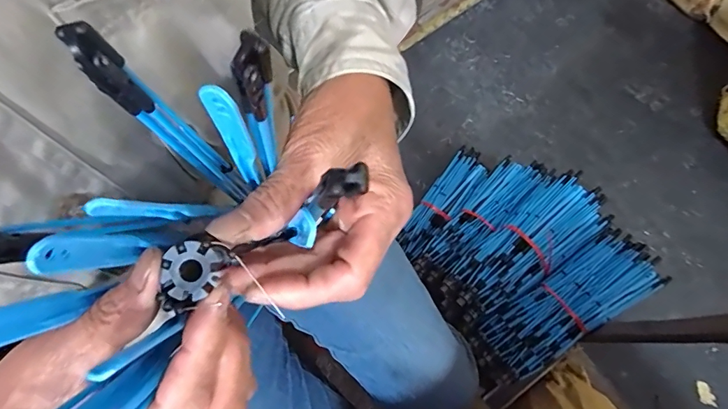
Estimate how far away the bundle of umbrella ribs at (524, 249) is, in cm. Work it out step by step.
Opposite edges: (460, 280), (578, 174)
True span ≈ 27.8 cm
Span in the image = √((578 - 460)² + (280 - 174)²) = 159 px
Focal length ≈ 420 px
Depth = focal length · true span / span in the image = 420 · 27.8 / 159 = 73.4 cm
